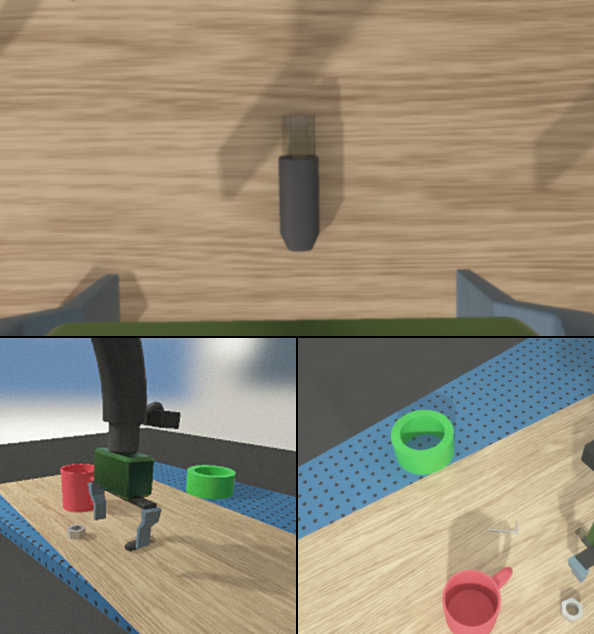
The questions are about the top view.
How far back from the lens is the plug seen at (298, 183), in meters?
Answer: 0.164 meters.
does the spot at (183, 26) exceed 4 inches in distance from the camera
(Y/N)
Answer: Y.
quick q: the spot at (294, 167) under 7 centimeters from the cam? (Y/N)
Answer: N.
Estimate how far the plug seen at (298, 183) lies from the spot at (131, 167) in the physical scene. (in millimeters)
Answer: 63 millimeters.
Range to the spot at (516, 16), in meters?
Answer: 0.169 meters.
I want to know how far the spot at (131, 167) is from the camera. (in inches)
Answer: 6.8 inches.
